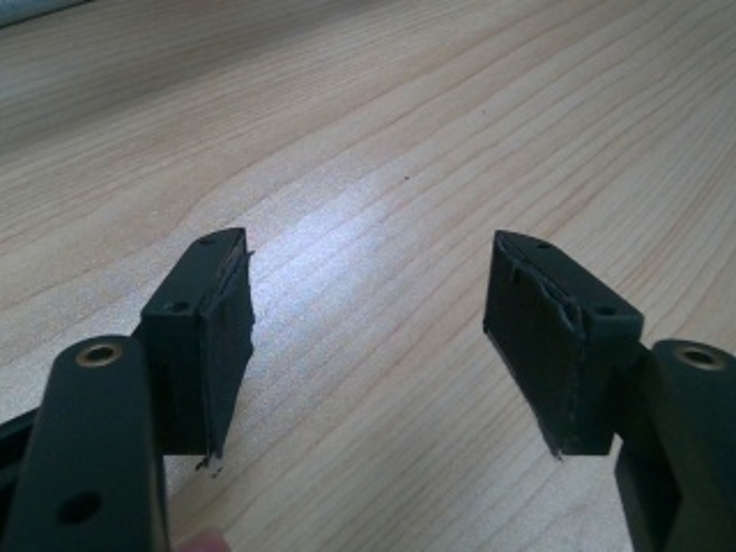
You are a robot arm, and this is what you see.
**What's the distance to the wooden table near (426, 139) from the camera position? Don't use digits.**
Seventeen centimetres

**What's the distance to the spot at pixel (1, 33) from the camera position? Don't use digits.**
Fourteen centimetres

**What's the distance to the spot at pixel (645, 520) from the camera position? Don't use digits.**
Seven centimetres

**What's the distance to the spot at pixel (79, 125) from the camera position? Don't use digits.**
Fourteen centimetres

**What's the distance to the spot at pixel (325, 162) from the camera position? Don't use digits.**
Sixteen centimetres

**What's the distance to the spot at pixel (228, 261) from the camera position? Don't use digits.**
Nine centimetres

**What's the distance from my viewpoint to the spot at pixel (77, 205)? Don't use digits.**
Thirteen centimetres

